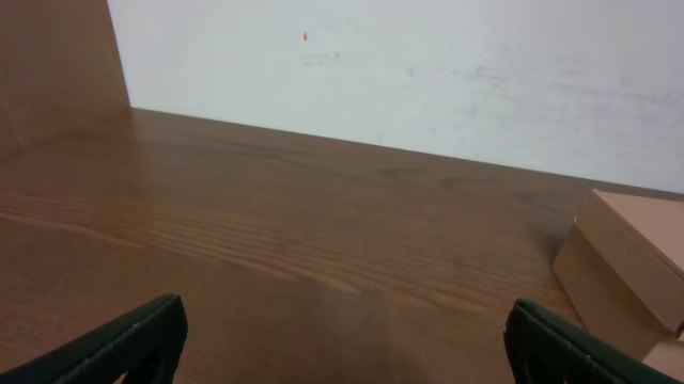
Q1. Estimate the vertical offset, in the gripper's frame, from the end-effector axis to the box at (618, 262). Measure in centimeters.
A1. 10.2 cm down

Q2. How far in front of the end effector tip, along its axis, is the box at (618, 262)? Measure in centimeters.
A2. 15.6 cm

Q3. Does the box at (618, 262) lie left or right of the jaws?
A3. Right

